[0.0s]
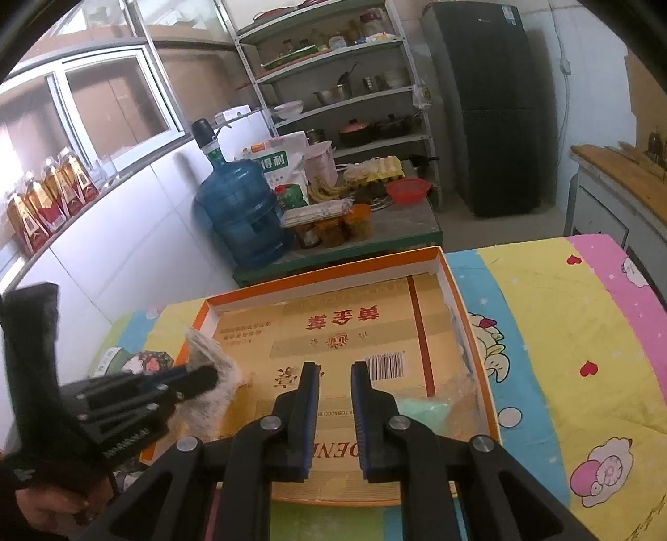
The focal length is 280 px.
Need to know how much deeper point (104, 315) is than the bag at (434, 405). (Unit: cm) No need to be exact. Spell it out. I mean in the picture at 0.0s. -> thirty-six centimetres
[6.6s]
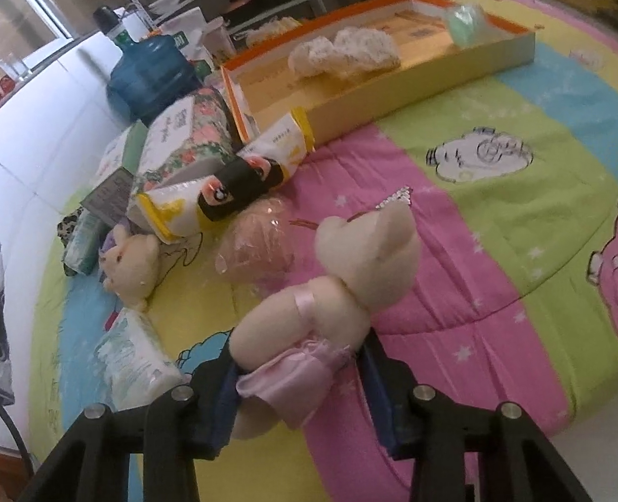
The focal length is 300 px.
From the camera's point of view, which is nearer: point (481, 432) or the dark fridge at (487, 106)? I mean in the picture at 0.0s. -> point (481, 432)
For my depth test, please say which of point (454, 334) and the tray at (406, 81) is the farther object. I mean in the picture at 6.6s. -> the tray at (406, 81)
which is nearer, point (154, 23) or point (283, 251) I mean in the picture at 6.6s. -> point (283, 251)
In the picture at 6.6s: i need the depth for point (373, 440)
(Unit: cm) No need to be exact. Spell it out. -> twelve centimetres
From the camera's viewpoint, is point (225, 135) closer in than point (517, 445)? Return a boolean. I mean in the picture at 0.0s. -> false
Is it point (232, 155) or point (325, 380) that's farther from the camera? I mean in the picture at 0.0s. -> point (232, 155)
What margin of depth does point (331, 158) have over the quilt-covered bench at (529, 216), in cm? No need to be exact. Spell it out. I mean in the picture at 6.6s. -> seven centimetres
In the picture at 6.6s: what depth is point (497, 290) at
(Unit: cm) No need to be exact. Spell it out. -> thirteen centimetres
